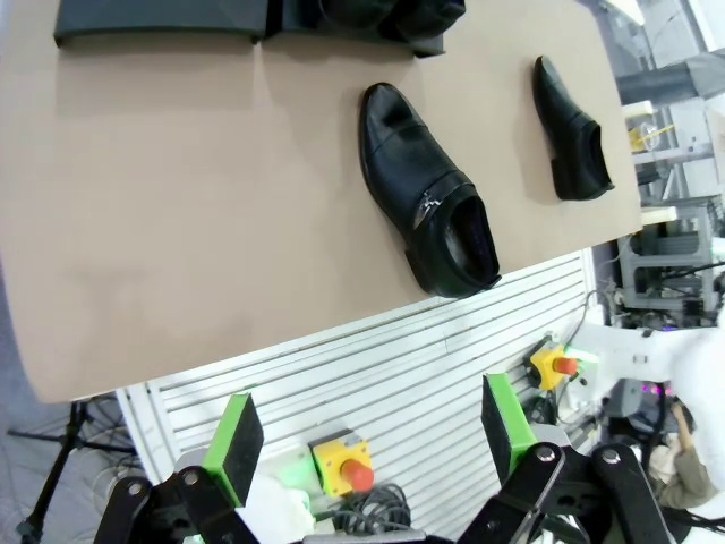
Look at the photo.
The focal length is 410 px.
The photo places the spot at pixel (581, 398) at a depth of 86.3 centimetres.
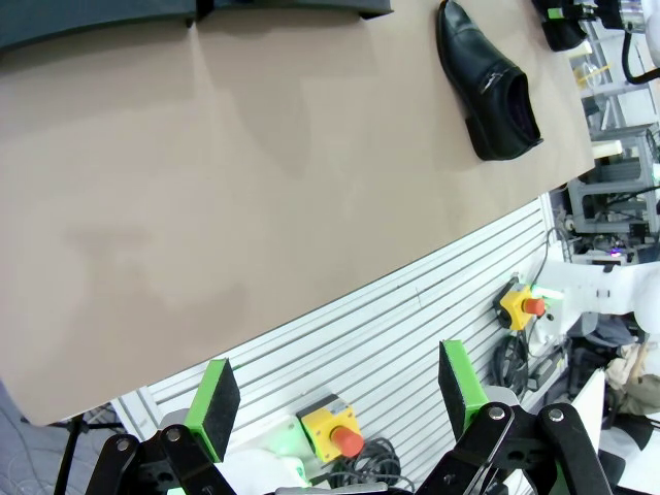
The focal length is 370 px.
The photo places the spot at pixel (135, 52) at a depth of 30.0 centimetres.
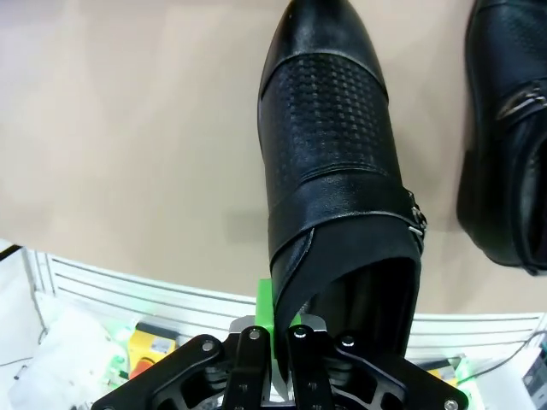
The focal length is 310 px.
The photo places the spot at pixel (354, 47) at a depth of 14.7 centimetres.
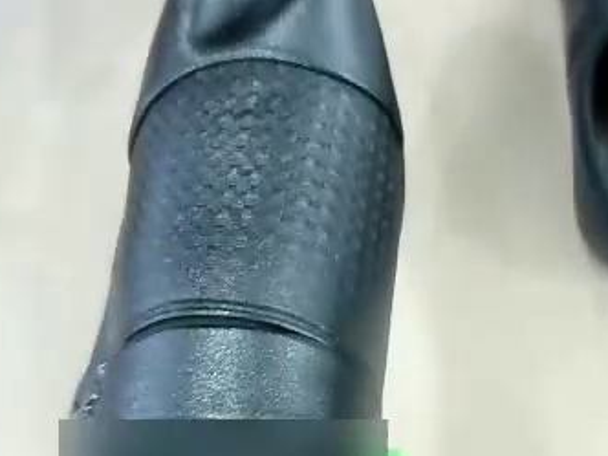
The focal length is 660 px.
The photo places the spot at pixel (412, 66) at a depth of 39.5 centimetres.
